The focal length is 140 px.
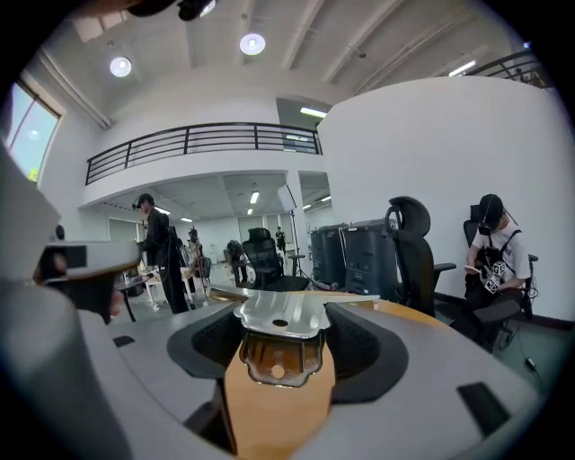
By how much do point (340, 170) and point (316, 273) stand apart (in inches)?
89.28

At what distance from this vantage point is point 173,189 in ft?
9.263

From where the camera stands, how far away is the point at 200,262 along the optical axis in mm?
2513

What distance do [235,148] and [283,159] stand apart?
1129 mm

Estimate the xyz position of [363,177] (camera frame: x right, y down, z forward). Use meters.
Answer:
(1.422, -1.024, 2.232)

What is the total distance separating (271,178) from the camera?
3779 mm

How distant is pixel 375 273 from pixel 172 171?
3.805 m

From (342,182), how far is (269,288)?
8.415 feet

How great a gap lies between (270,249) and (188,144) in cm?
298.2

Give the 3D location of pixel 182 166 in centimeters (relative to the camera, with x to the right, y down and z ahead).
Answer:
(-207.2, -131.3, 216.3)

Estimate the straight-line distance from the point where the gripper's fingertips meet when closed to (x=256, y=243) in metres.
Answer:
1.761

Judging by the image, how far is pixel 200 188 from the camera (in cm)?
319.0

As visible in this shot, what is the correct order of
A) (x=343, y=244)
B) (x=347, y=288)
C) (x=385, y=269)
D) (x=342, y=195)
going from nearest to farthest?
(x=385, y=269) → (x=347, y=288) → (x=343, y=244) → (x=342, y=195)

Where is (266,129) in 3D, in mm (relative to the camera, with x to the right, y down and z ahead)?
(-522, -2621, 2967)

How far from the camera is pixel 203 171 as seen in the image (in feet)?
7.611

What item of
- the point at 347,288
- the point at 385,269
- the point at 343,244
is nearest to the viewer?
the point at 385,269

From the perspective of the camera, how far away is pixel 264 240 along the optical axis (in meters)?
1.930

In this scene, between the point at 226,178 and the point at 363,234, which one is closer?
the point at 363,234

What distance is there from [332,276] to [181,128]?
14.812ft

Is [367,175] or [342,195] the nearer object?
[367,175]

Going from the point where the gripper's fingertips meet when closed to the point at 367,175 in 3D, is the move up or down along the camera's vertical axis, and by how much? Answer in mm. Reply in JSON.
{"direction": "up", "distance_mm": 1083}

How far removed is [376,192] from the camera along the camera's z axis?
2.020 m

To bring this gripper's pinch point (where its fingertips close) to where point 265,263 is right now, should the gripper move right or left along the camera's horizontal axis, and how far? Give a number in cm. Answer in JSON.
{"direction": "left", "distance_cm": 28.6}

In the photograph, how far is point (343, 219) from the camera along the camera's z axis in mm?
2875

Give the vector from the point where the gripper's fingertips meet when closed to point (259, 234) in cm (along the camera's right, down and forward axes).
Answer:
(-38.0, -3.0, 176.8)

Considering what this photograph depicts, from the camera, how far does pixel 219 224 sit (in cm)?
641.5

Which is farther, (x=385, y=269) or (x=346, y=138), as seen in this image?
(x=346, y=138)
